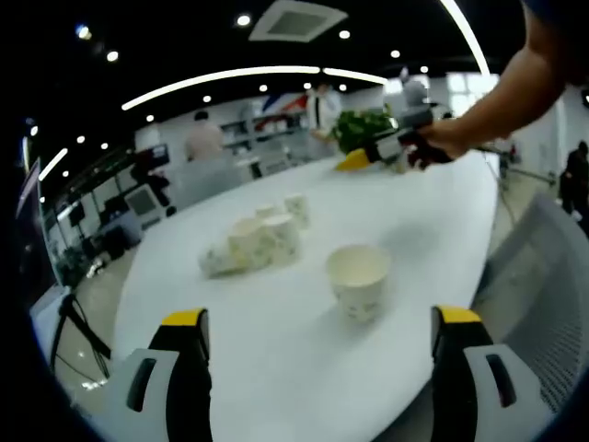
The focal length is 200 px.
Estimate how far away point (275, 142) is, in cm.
307.6
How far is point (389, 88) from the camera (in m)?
4.45
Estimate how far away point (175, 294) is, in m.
0.32
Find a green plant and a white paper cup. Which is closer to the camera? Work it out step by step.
Green plant: at (356, 126), depth ≈ 71.7 cm
White paper cup: at (356, 267), depth ≈ 20.9 cm
Compare the depths: 20.9 < 71.7
Closer: white paper cup
